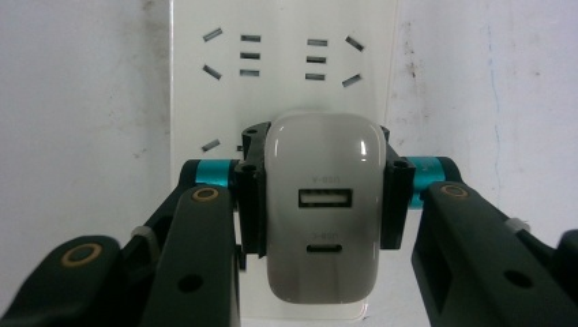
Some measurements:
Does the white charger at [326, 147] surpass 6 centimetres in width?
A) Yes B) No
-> B)
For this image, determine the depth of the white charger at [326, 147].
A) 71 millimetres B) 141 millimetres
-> A)
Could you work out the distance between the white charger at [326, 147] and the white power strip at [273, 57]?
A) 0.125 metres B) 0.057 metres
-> B)
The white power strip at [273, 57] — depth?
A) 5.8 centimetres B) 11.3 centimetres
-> B)
